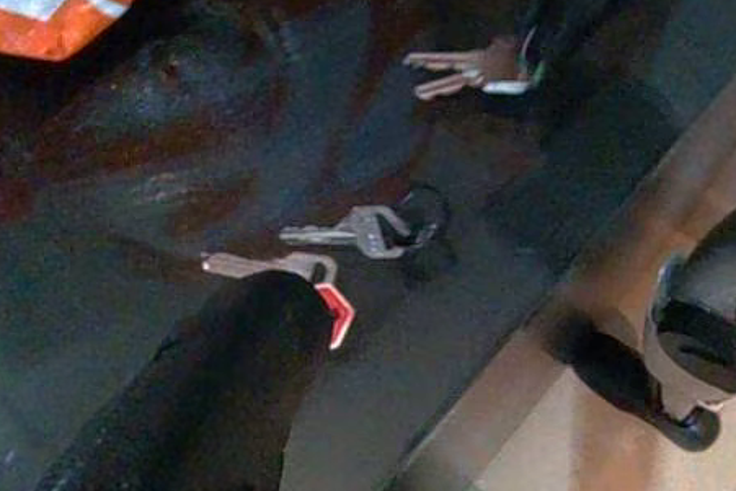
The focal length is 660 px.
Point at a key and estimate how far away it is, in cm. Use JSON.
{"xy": [358, 230], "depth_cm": 21.6}
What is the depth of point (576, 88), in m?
0.240
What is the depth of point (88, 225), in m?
0.238
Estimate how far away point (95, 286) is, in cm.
22.9
